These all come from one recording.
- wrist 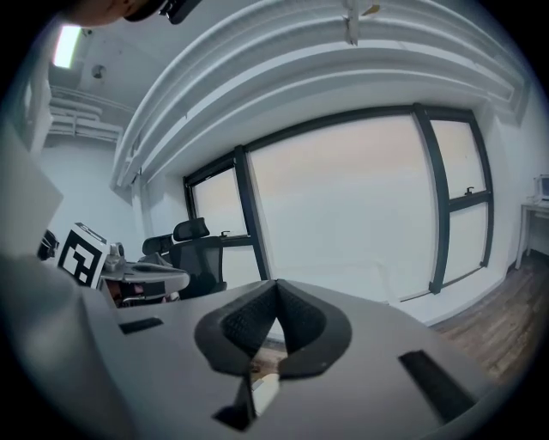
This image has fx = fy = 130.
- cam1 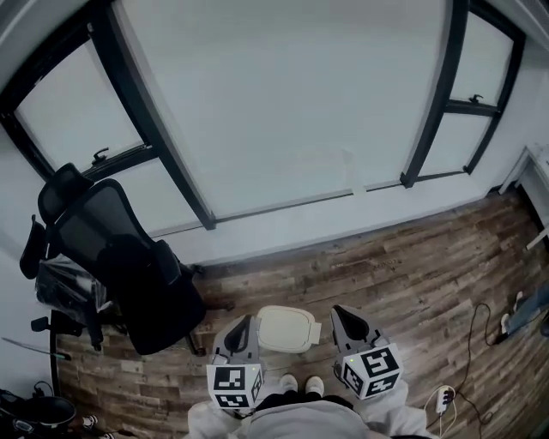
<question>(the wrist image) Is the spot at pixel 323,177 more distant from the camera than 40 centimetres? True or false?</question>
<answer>True.</answer>
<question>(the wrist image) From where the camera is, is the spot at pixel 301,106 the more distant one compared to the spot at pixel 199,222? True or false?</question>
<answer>False.</answer>
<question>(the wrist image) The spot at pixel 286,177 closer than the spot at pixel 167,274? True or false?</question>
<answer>False.</answer>
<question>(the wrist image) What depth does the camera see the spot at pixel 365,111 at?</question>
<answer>Around 74.5 centimetres.</answer>
